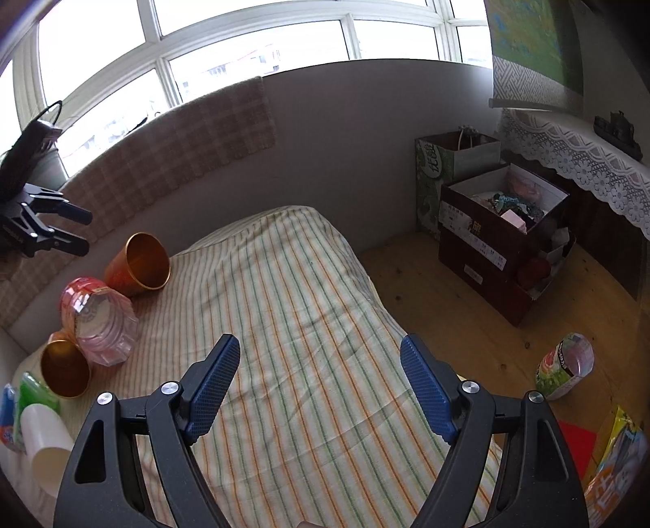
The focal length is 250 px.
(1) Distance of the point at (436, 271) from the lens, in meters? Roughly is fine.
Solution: about 0.51 m
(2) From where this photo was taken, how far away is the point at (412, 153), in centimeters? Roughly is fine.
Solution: about 48 cm
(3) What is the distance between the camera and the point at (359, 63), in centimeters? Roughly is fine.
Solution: about 33 cm
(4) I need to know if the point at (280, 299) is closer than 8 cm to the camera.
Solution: no
